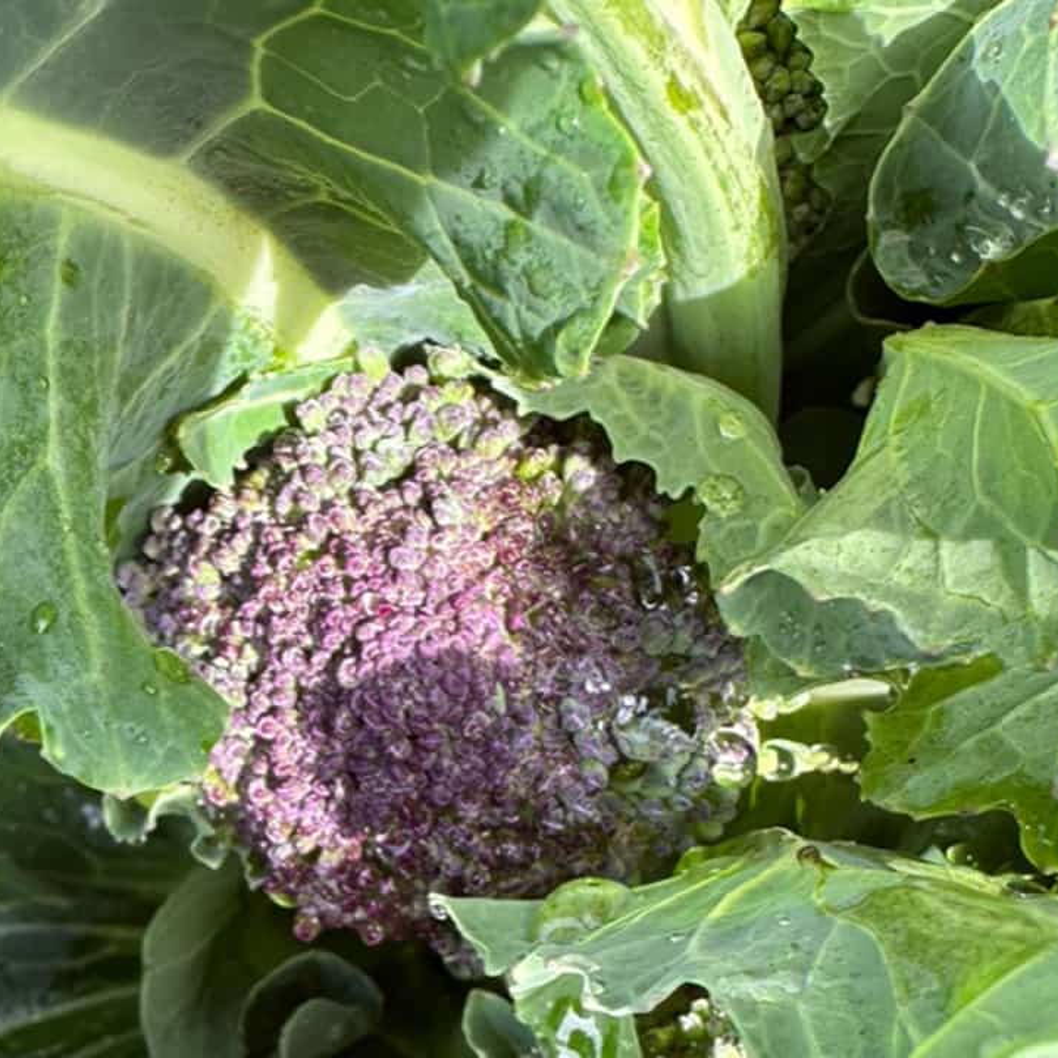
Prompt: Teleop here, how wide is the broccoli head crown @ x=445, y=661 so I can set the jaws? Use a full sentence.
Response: The width across the broccoli head crown @ x=445, y=661 works out to 3.8 in.

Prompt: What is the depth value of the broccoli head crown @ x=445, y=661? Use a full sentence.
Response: The distance from the camera to the broccoli head crown @ x=445, y=661 comes out to 15.8 in.

